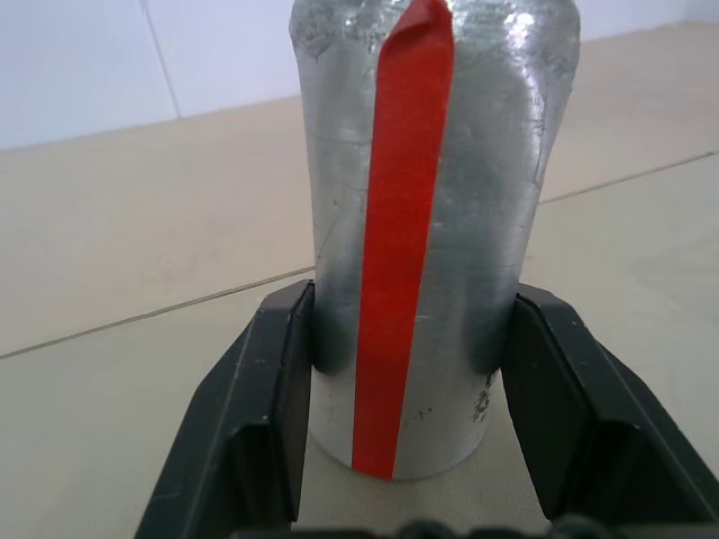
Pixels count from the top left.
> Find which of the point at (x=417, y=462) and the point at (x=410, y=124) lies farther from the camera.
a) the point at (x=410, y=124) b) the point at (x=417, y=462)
b
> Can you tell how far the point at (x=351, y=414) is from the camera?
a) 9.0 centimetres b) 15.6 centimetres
a
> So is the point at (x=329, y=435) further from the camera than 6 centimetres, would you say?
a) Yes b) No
a
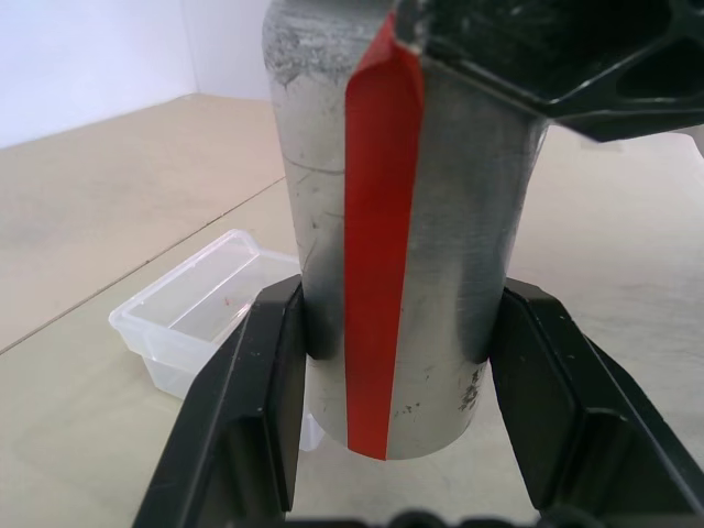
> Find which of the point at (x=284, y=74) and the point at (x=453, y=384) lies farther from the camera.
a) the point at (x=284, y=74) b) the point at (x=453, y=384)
b
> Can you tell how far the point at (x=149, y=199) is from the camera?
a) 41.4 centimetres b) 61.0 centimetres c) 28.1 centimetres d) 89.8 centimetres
a
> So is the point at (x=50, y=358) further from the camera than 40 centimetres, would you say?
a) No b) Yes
a
